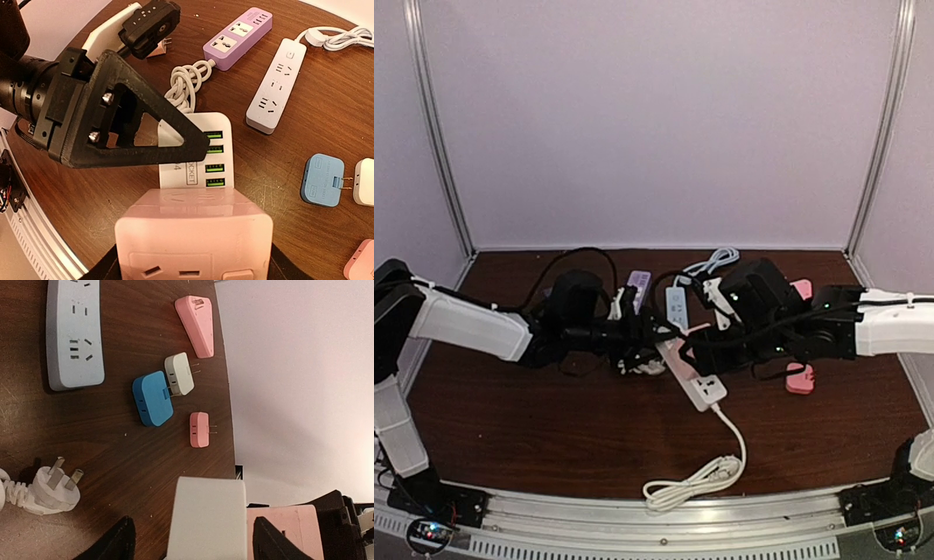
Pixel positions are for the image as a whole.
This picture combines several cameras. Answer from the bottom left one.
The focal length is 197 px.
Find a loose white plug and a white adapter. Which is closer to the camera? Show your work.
Loose white plug: pixel (53, 490), depth: about 9.6 cm
White adapter: pixel (179, 373), depth: about 29.3 cm
Comparison: 9.6 < 29.3
Closer: loose white plug
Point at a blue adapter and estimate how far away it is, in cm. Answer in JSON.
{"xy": [152, 398], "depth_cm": 23.3}
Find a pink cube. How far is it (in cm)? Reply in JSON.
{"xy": [292, 528], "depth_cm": 10.6}
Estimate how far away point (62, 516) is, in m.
0.133
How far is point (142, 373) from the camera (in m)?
0.240
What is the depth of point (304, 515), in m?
0.111
